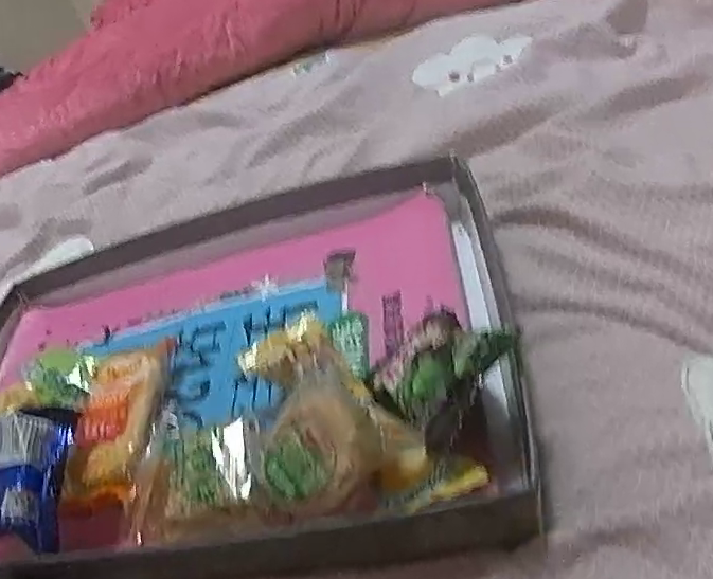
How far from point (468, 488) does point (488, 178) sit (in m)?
0.216

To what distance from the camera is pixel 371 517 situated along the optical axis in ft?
0.598

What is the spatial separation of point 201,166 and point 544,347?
34.2cm

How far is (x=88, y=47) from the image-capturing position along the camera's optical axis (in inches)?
37.81

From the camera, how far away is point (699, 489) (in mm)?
181

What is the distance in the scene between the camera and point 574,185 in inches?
12.45

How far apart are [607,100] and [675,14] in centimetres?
21.6

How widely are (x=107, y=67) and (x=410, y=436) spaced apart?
29.39 inches

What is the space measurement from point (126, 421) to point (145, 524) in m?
0.053

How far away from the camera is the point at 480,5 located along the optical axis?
0.710 meters

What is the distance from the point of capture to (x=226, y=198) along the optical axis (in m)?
0.450

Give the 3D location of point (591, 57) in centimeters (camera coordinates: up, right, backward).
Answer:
(18.5, 17.7, -45.6)

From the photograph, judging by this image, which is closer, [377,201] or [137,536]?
[137,536]

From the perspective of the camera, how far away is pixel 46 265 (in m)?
0.470

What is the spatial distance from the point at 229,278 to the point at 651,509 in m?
0.261

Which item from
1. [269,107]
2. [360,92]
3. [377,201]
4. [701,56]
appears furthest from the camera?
[269,107]

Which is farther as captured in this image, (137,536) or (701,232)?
(701,232)

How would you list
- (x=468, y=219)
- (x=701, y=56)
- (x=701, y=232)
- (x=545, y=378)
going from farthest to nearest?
(x=701, y=56)
(x=468, y=219)
(x=701, y=232)
(x=545, y=378)

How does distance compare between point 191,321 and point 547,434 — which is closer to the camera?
point 547,434

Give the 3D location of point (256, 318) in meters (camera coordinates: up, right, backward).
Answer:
(-0.014, -0.051, -0.330)

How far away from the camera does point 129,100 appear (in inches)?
28.72

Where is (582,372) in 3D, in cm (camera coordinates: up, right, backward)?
(-3.0, 8.8, -24.2)

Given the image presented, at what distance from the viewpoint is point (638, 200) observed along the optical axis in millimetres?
298
